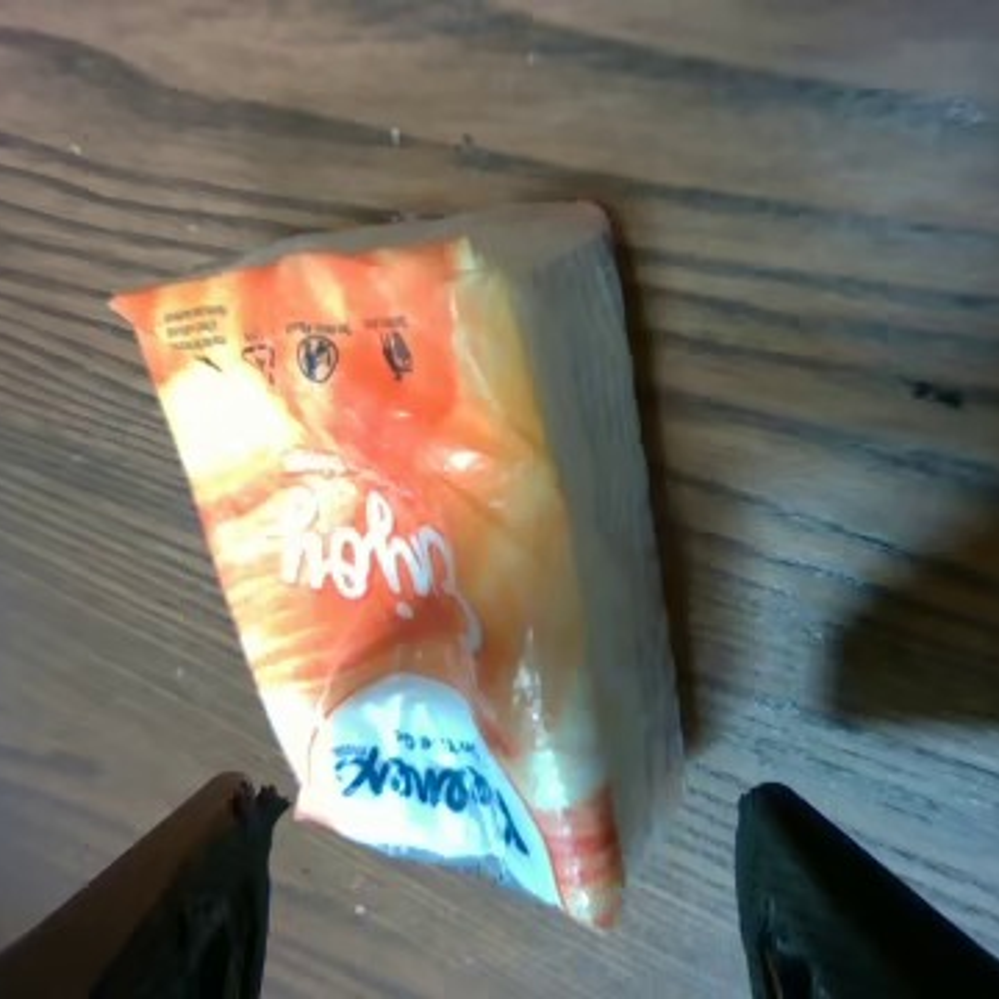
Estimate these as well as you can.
Input: How far is the packet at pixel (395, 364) from the end effector fingertips?
Output: 2.0 in
